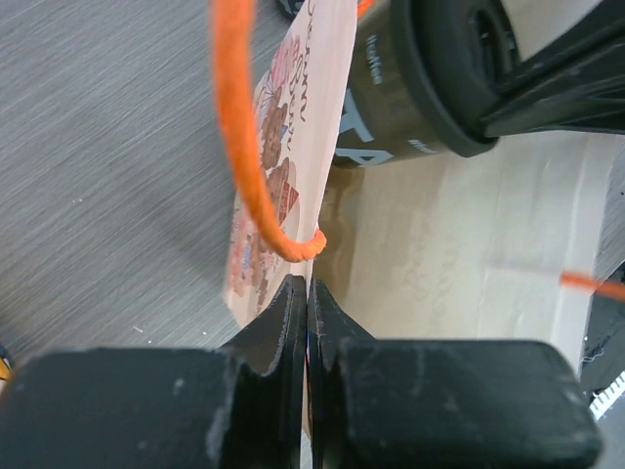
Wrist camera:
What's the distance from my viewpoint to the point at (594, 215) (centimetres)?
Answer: The camera is 18.0 cm from the point at (594, 215).
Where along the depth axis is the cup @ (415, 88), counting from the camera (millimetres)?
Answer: The camera is 149 mm from the cup @ (415, 88).
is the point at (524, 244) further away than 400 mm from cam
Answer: No
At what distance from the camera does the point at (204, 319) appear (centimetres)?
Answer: The camera is 40.9 cm from the point at (204, 319).
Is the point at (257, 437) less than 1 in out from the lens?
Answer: No
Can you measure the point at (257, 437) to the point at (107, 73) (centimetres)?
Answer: I get 45.6 cm.
